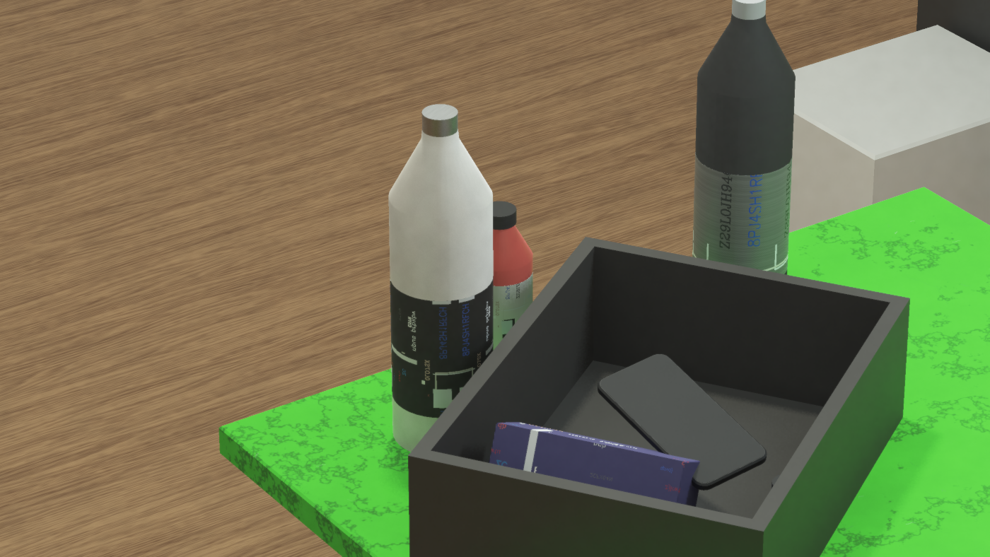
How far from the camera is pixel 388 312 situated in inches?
183.28

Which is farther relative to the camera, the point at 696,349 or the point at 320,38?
the point at 320,38

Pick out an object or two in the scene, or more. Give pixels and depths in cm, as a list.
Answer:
- bottle (438,276): 308.6 cm

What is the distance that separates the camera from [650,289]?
128.10 inches

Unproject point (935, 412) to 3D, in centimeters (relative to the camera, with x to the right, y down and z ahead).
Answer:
(38.8, 11.8, 323.7)

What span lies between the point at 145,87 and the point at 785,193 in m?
2.05

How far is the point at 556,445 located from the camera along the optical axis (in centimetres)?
300.1

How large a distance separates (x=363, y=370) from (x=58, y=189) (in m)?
0.65

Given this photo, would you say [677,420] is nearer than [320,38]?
Yes

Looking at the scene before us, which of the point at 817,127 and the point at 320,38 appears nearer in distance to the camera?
the point at 817,127

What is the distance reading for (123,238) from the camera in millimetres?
4829

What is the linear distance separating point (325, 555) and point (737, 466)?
1.23m

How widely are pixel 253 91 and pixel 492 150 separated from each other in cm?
38.8

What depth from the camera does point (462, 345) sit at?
3.12 m

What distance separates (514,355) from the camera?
10.186 ft

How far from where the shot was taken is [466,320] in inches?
122.54

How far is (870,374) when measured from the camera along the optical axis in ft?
10.12

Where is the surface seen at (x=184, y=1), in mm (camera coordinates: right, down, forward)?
(-464, -414, 5484)
